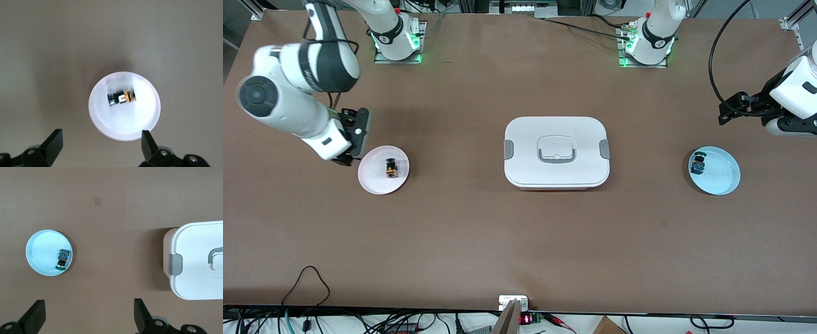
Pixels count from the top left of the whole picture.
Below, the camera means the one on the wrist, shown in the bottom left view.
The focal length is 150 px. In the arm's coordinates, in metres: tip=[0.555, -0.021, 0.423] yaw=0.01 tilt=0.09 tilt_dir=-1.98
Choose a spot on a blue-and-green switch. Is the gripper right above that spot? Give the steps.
Blue-and-green switch: pixel (63, 258)
Going straight down, the gripper lands at: (101, 242)
Error right in the image ≈ -0.148 m
Error up in the image ≈ -0.059 m
Image right, in the arm's axes = (cos(yaw), sin(yaw)) = (cos(0.01), sin(0.01)) = (1.000, 0.010)
Image up, in the arm's axes = (-sin(yaw), cos(yaw)) = (-0.010, 1.000)
Move = error right × image right + error up × image up = -0.148 × (1.000, 0.010) + (-0.059) × (-0.010, 1.000) = (-0.147, -0.060) m
Goal = tip + move = (0.555, -0.021) + (-0.147, -0.060) = (0.408, -0.081) m
Distance to move = √((-0.147)² + (-0.060)²) = 0.159 m
Lined up (within 0.02 m)? 0.159 ≥ 0.02, so no
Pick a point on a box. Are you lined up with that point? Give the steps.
Box: pixel (198, 262)
Going straight down, the gripper lands at: (101, 242)
Error right in the image ≈ 0.288 m
Error up in the image ≈ -0.041 m
Image right, in the arm's axes = (cos(yaw), sin(yaw)) = (cos(0.01), sin(0.01)) = (1.000, 0.010)
Image up, in the arm's axes = (-sin(yaw), cos(yaw)) = (-0.010, 1.000)
Move = error right × image right + error up × image up = 0.288 × (1.000, 0.010) + (-0.041) × (-0.010, 1.000) = (0.288, -0.038) m
Goal = tip + move = (0.555, -0.021) + (0.288, -0.038) = (0.843, -0.059) m
Distance to move = √(0.288² + (-0.038)²) = 0.290 m
Lined up (within 0.02 m)? 0.290 ≥ 0.02, so no
